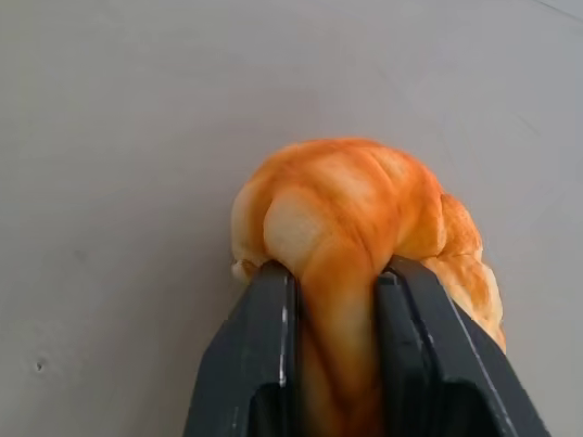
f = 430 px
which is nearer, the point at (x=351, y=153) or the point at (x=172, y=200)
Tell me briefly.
That would be the point at (x=351, y=153).
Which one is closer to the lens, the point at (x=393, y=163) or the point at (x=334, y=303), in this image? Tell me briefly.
The point at (x=334, y=303), I think.
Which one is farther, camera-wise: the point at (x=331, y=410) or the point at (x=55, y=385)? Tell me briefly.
The point at (x=55, y=385) is the farther one.
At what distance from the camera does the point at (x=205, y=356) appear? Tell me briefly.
6.2 centimeters, roughly.
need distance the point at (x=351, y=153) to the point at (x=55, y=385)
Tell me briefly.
Looks like 8.5 centimeters.
